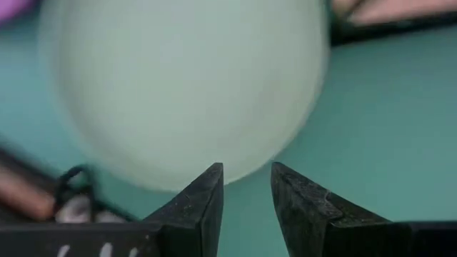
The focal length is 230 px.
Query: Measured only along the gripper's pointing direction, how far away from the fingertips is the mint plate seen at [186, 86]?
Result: ~7.4 centimeters
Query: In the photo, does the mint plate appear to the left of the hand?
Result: yes
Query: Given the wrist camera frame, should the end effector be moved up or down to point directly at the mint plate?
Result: up
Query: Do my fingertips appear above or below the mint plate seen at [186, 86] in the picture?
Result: below
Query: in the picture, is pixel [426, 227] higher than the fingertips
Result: no
